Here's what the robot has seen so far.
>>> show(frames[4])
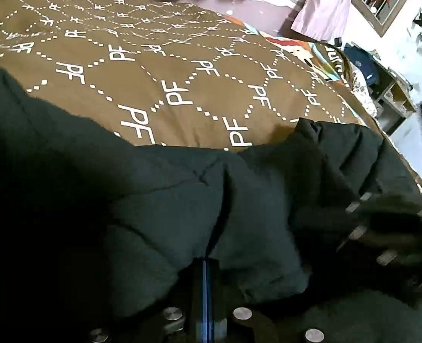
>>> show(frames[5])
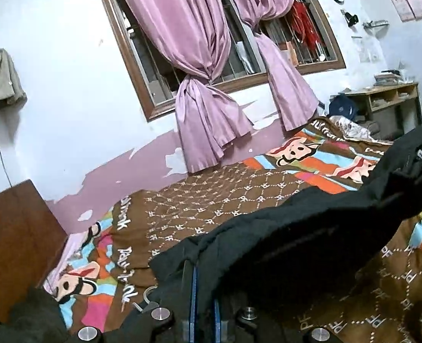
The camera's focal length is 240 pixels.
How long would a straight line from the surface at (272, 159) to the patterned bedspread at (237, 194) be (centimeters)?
54.6 centimetres or so.
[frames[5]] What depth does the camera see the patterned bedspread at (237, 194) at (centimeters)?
I'd say 91.5 centimetres.
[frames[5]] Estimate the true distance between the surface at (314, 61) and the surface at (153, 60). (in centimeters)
They're about 128.4 centimetres apart.
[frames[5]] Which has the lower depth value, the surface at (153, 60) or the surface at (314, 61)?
The surface at (153, 60) is closer.
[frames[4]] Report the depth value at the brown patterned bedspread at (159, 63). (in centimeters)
Roughly 22.4 centimetres.
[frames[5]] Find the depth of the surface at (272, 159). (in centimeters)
The depth is 136.3 centimetres.
